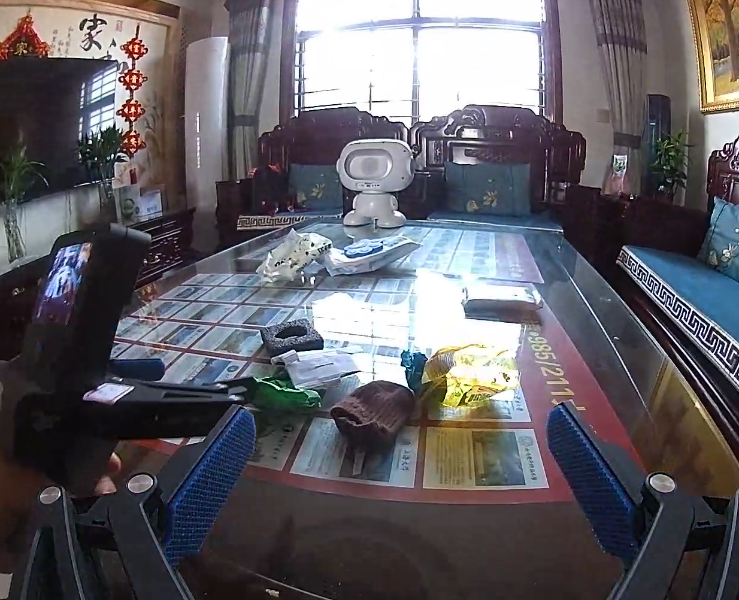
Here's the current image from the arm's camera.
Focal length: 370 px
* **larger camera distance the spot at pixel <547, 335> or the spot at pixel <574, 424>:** spot at pixel <547, 335>
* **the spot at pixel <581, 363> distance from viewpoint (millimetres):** 391
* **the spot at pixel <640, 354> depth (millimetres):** 395
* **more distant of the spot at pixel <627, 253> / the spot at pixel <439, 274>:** spot at pixel <627, 253>
